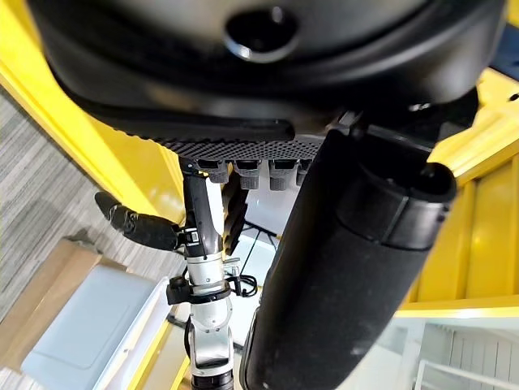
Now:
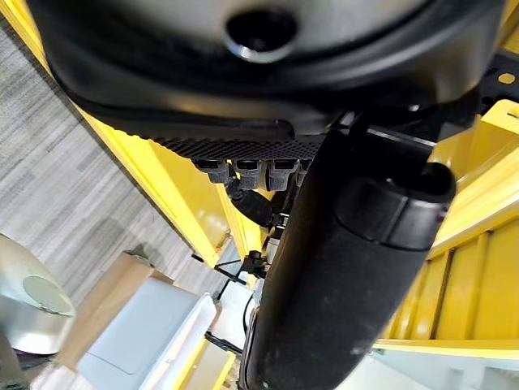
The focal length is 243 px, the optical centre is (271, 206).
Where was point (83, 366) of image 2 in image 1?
[29, 366]
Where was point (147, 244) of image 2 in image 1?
[91, 228]
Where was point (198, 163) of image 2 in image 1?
on the gripper
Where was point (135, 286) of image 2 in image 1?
[81, 275]
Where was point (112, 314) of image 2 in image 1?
[55, 307]
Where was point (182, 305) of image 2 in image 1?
[139, 291]
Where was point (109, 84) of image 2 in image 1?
on the gripper
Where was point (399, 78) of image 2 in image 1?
on the gripper
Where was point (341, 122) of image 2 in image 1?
on the gripper
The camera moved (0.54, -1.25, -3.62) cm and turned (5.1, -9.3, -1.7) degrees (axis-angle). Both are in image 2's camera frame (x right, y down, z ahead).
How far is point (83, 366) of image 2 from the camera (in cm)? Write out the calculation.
Match in image 1: (29, 366)
Lens distortion: too large to triangulate
Depth by eye ≈ 89.8 cm
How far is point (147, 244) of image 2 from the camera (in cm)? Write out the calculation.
Match in image 1: (91, 228)
Lens distortion: small
Corrected for the turn = (91, 228) rotated by (-5.1, 9.3, 1.7) degrees = (144, 242)
Disparity in x = 144 − 147 = -3 px, too small to triangulate
Depth by eye ≈ 147.7 cm
